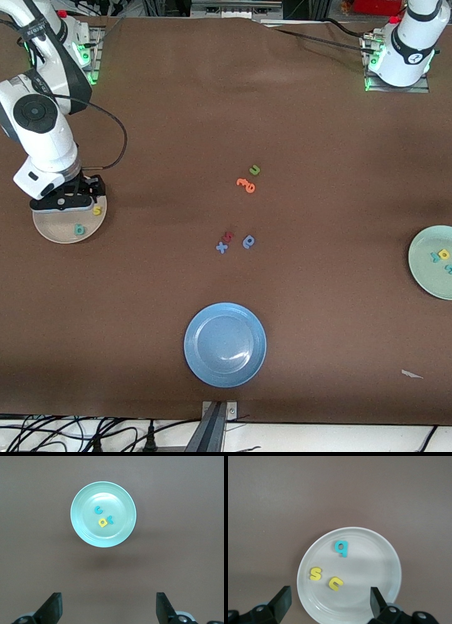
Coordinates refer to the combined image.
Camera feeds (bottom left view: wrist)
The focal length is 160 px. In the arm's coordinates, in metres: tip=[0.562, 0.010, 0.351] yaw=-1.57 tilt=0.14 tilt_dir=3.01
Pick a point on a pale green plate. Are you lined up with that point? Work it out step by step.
Pale green plate: pixel (122, 496)
Going straight down, the gripper lands at: (118, 529)
Gap right in the image ≈ 0.015 m
Gap up in the image ≈ 0.102 m
Image right, in the arm's axes = (cos(yaw), sin(yaw)) = (cos(-1.57), sin(-1.57)) = (0.001, -1.000)
Image up, in the arm's axes = (-sin(yaw), cos(yaw)) = (1.000, 0.001)
Move = gap right · image right + gap up · image up = 0.015 · (0.001, -1.000) + 0.102 · (1.000, 0.001) = (0.102, -0.015) m
Target = tip + move = (0.562, 0.010) + (0.102, -0.015) = (0.664, -0.005) m
Length of the move = √(0.102² + (-0.015)²) = 0.103 m
Lined up (within 0.02 m)? 0.103 ≥ 0.02, so no
